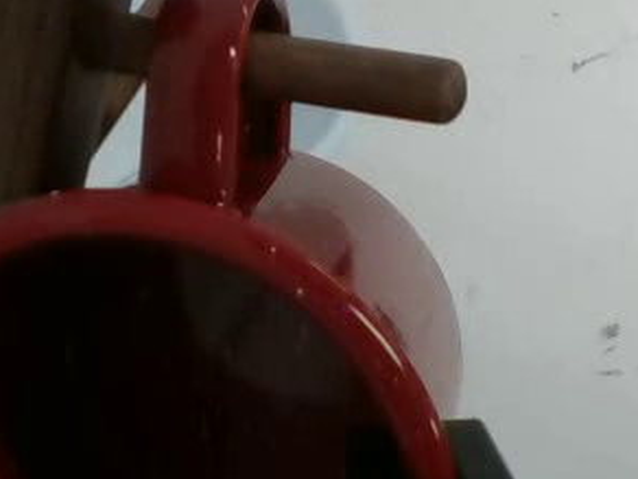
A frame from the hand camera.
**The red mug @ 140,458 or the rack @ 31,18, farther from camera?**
The red mug.

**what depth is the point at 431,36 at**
62.0 cm.

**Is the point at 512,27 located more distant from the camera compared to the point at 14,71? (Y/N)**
Y.

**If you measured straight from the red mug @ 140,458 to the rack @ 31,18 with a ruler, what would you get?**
9.5 cm.

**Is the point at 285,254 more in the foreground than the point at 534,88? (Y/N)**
Y.

